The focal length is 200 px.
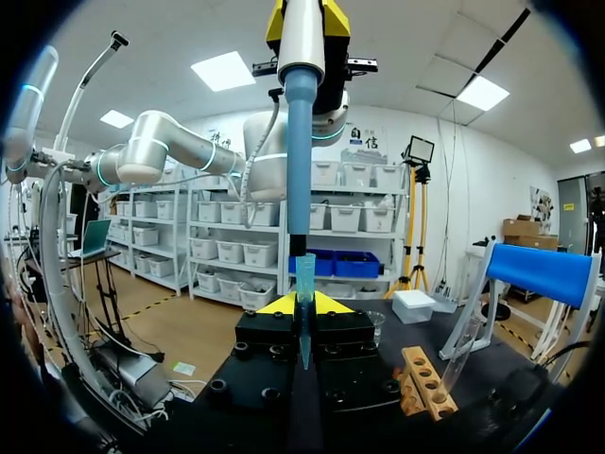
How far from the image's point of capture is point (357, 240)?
234.1 cm

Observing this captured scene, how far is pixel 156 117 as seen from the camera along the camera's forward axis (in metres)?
0.338

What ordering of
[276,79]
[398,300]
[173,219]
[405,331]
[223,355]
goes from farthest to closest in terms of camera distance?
[173,219] > [276,79] > [223,355] > [398,300] > [405,331]

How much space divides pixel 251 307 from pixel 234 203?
1.091 metres

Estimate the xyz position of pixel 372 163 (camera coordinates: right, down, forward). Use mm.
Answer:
(814, -707, 2284)

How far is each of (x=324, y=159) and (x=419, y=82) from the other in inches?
60.93

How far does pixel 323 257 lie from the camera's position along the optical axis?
2.196 metres

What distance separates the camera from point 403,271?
1679mm

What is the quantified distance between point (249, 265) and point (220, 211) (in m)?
0.697

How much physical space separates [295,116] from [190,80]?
2.723 m

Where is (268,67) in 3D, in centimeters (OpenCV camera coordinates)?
(-4.1, -16.9, 17.0)

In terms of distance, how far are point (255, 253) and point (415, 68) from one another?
101.11 inches

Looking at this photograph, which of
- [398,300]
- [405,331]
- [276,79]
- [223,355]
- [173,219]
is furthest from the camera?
[173,219]

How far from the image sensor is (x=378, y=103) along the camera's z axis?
87.42 inches

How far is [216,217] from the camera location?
2066 mm

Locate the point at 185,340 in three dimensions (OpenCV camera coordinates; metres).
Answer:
(-1.009, 0.996, 1.218)

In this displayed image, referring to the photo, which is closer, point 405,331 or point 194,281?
point 405,331

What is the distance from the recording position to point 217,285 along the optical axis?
209.7cm

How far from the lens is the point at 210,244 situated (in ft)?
6.605

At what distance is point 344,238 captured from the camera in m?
2.364

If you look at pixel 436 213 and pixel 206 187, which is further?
pixel 436 213

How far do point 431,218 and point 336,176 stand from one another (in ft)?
4.668
